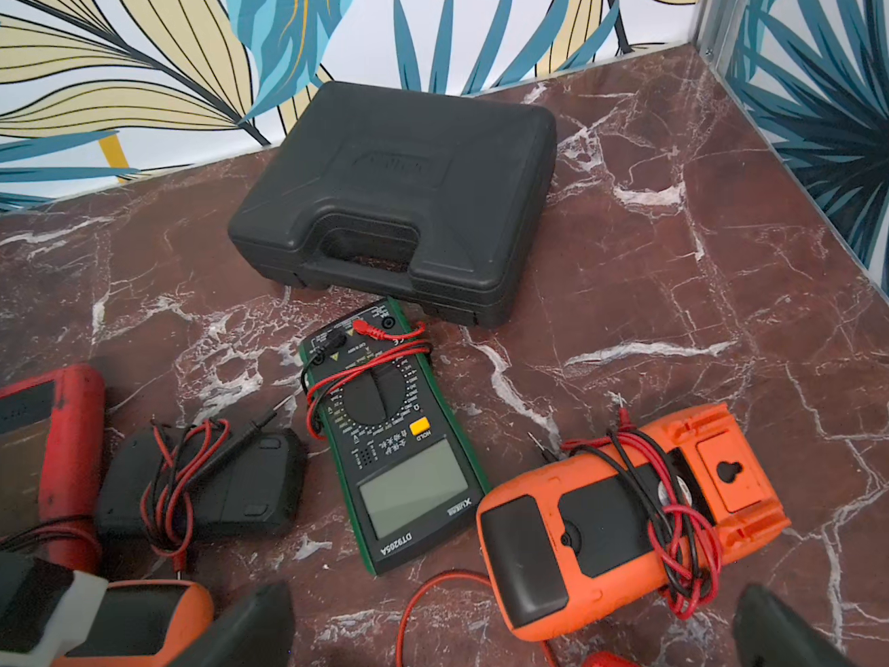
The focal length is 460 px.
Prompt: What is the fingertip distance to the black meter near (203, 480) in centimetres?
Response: 28.8 cm

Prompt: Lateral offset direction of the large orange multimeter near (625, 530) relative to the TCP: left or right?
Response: right

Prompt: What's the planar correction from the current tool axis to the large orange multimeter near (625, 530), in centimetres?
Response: 6.5 cm right; 10.9 cm down

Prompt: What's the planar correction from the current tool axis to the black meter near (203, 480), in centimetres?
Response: 20.1 cm left; 12.1 cm down

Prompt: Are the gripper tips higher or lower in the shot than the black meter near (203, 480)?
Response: lower

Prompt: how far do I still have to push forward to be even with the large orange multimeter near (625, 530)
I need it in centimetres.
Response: 12.0 cm

